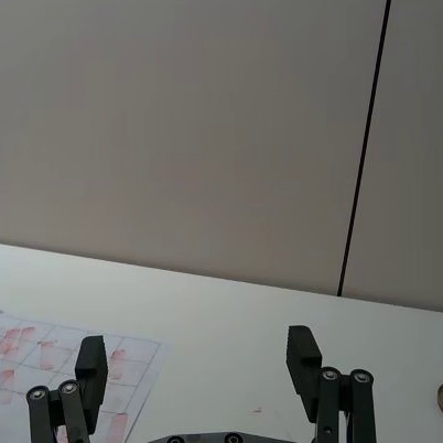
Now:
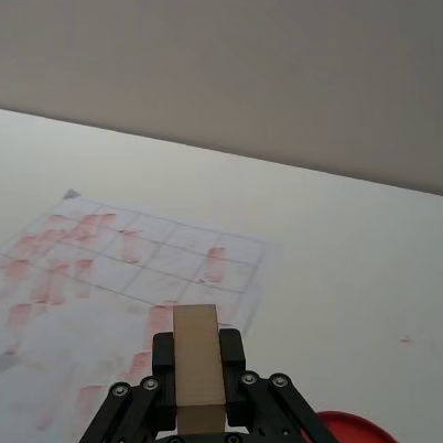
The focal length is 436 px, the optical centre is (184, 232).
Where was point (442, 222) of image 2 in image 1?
[295, 312]
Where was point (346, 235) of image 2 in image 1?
[222, 330]
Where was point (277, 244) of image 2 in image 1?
[167, 342]
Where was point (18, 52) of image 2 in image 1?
out of view
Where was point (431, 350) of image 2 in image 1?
[276, 417]
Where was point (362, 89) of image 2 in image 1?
[227, 214]
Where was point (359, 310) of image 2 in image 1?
[226, 391]
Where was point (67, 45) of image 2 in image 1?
out of view
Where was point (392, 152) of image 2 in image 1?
[257, 259]
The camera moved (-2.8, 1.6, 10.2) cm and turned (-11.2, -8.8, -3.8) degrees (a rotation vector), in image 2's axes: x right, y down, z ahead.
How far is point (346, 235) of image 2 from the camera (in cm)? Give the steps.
Same point in image 1: (222, 330)
Lens distortion: small
Corrected for the turn = (222, 330) rotated by (11.2, 8.8, 3.8) degrees = (285, 249)
Shift in x = 285 − 346 = -61 px
Pixels from centre = 285 − 184 = 101 px
Depth = (focal length × move right − pixels from centre × move ahead) ÷ shift = (436 × (-2.8) − 101 × 10.2) ÷ (-61) = (-1220.8 − 1030.2) ÷ (-61) = -2251 ÷ (-61) = 36.9 cm
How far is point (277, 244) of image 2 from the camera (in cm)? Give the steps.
Same point in image 1: (167, 342)
Lens distortion: small
Corrected for the turn = (167, 342) rotated by (11.2, 8.8, 3.8) degrees = (230, 256)
Shift in x = 230 − 277 = -47 px
Pixels from centre = 230 − 184 = 46 px
Depth = (focal length × move right − pixels from centre × move ahead) ÷ shift = (436 × (-2.8) − 46 × 10.2) ÷ (-47) = (-1220.8 − 469.2) ÷ (-47) = -1690 ÷ (-47) = 36.0 cm
